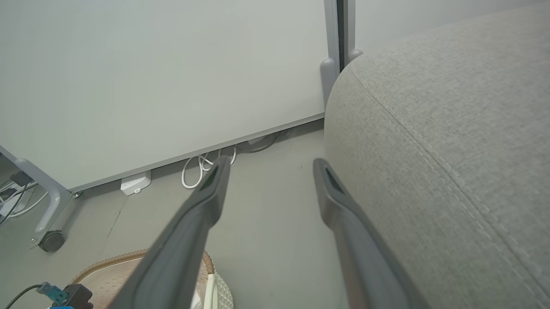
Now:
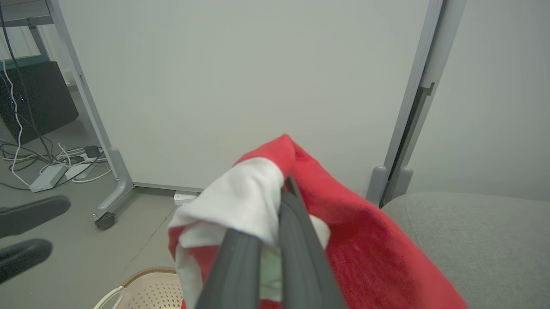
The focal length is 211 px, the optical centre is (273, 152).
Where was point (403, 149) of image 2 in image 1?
[344, 28]
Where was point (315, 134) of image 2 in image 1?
[235, 45]
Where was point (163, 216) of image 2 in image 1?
[117, 211]
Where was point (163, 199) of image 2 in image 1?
[111, 195]
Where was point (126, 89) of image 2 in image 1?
out of view
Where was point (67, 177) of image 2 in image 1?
[3, 214]
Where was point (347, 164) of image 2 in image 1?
[288, 71]
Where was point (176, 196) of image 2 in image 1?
[123, 186]
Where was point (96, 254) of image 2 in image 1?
[53, 278]
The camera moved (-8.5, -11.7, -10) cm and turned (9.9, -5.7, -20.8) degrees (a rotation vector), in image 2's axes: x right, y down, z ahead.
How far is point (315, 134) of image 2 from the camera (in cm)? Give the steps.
Match in image 1: (235, 45)
Lens distortion: small
With the camera's turn undone = (235, 45) rotated by (-9.9, 5.7, 20.8) degrees = (289, 85)
Parallax in y = 85 - 134 = -49 px
Pixels from centre = 85 - 152 = -67 px
Depth = (focal length * move down - pixels from centre * move ahead) / parallax = (211 * (-11.7) - (-67) * (-10)) / (-49) = (-2468.7 - 670) / (-49) = -3138.7 / (-49) = 64.1 cm
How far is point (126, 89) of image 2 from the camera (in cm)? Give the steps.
Match in image 1: out of view, so can't triangulate
Estimated depth ≈ 64.1 cm
